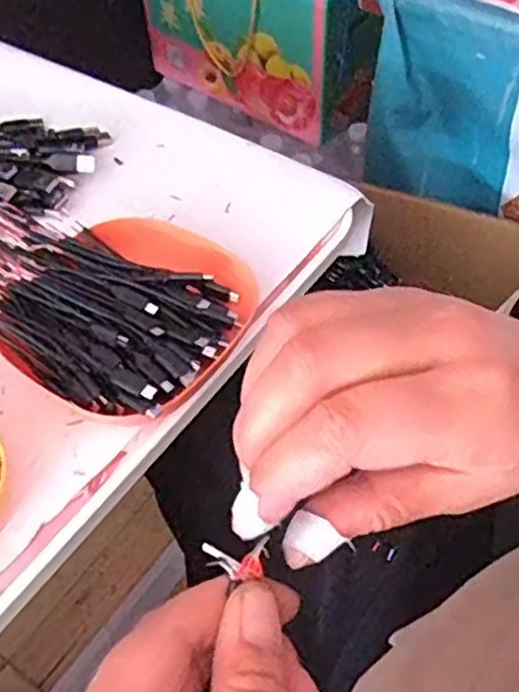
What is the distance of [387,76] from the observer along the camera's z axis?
0.753 m

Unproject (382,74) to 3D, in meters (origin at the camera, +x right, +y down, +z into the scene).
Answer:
(0.130, -0.287, 0.757)

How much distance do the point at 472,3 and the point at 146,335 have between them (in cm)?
47.4

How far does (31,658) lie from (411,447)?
0.790 metres

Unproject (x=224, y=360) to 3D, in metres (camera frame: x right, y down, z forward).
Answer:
(-0.020, 0.008, 0.426)

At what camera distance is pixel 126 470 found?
406 mm

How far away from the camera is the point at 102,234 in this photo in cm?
47.7

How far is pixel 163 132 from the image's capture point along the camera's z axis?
0.582m

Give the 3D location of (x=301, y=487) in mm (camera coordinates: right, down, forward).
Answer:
(11, 37, 194)

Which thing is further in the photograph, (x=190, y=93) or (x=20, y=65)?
(x=190, y=93)

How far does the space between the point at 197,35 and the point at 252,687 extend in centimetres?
97.5

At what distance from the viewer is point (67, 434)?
0.419 m

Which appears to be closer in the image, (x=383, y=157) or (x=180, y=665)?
(x=180, y=665)

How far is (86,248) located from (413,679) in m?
0.305

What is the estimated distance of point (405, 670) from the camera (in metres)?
0.328

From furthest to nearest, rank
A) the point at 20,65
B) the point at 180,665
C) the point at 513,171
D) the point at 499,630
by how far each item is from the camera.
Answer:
the point at 513,171
the point at 20,65
the point at 499,630
the point at 180,665

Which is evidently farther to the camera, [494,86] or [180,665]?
[494,86]

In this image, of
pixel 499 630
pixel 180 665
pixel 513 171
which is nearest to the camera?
pixel 180 665

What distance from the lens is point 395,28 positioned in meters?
0.702

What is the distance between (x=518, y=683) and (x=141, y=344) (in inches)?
9.69

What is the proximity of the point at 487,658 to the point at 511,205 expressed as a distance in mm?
582

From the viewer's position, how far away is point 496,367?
19.7 cm

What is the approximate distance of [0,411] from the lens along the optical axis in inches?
16.99
